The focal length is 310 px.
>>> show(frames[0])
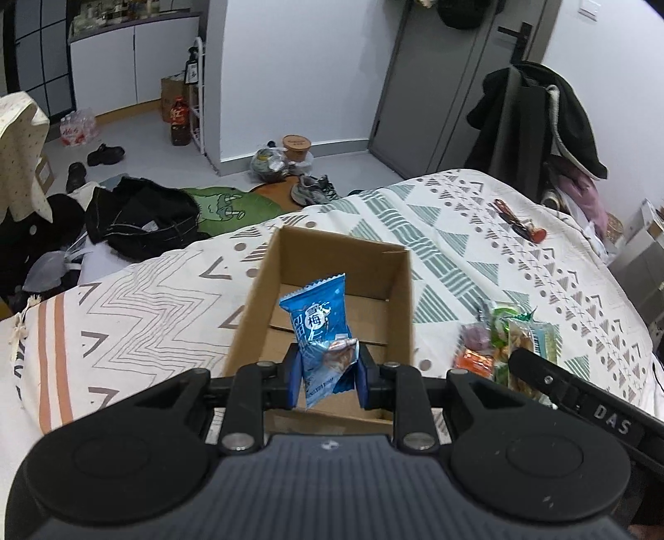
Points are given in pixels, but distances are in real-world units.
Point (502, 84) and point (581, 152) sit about 33.0 cm from each other.
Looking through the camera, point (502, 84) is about 73.0 cm away.
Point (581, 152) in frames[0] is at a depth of 61.6 cm.
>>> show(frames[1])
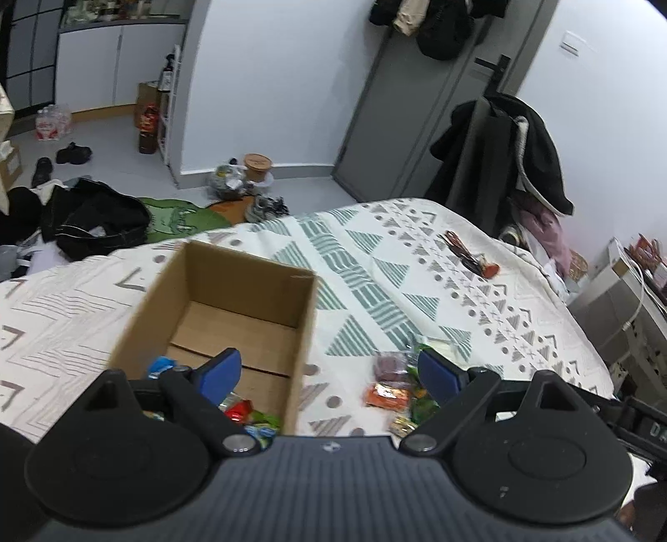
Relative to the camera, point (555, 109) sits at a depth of 79.2 cm.
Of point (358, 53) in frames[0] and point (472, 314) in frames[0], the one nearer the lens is point (472, 314) in frames[0].
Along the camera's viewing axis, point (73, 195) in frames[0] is 106.0 cm out.
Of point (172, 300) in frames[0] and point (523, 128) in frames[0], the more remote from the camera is point (523, 128) in frames[0].
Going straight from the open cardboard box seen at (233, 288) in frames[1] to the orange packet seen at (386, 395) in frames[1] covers 21.0 cm.
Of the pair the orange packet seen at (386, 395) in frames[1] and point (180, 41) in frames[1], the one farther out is point (180, 41) in frames[1].
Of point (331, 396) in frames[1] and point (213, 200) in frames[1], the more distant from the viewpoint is point (213, 200) in frames[1].
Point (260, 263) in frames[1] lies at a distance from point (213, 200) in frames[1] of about 110.2 cm.
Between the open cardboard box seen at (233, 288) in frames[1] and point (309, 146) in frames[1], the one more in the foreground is the open cardboard box seen at (233, 288) in frames[1].
